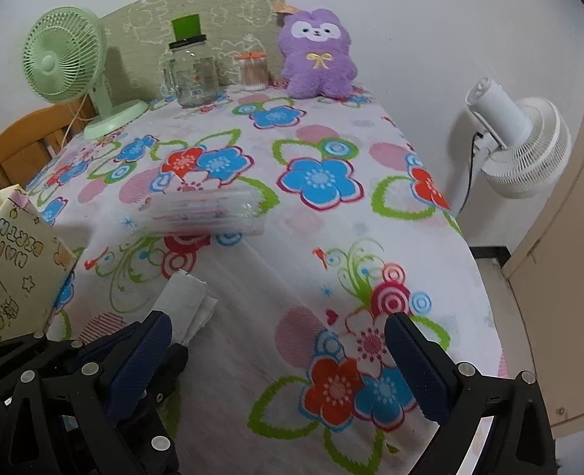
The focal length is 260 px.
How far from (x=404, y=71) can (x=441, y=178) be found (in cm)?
36.5

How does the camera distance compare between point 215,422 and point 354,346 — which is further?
point 354,346

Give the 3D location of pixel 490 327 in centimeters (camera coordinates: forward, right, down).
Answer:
(13.4, 14.2, 6.2)

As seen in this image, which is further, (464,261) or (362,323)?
(464,261)

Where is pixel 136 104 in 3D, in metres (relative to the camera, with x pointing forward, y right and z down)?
(0.449, -0.346, -0.304)

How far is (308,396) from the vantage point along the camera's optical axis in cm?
11.9

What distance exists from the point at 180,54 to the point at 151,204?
0.323 metres

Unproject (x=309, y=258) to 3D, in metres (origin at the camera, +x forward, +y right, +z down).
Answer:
(0.181, 0.012, 0.014)

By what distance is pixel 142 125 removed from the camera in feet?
1.293

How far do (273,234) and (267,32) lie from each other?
1.641 feet

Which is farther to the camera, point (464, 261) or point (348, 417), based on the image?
point (464, 261)

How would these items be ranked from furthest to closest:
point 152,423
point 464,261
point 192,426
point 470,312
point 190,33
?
1. point 190,33
2. point 464,261
3. point 470,312
4. point 192,426
5. point 152,423

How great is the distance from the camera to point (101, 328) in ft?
0.465

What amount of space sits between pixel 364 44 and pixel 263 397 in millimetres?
634

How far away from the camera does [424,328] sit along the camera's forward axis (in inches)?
5.54

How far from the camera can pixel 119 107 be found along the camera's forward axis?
18.03 inches

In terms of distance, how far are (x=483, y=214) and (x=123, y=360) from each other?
1124 millimetres

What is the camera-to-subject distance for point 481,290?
0.154 meters

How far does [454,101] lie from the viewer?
0.513 meters

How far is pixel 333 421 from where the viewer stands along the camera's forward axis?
0.357ft

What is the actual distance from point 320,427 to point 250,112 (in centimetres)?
40.6

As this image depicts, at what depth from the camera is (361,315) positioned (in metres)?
0.150

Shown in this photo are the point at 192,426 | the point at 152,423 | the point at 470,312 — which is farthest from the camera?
the point at 470,312
